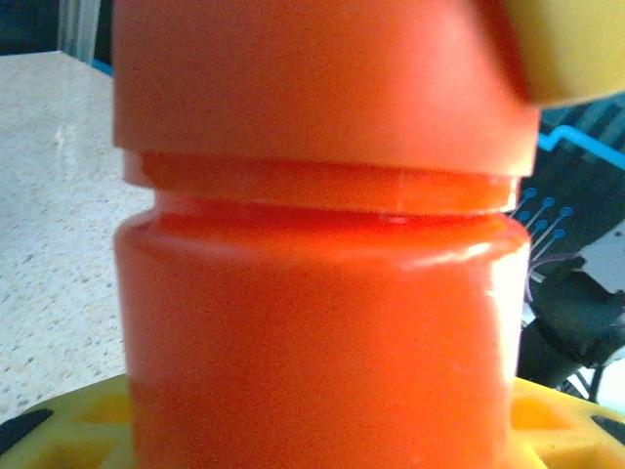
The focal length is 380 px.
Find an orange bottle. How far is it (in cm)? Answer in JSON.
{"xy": [322, 268], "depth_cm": 4.2}
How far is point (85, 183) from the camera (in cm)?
38.4
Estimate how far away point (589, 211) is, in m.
0.636
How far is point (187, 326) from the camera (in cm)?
4.5
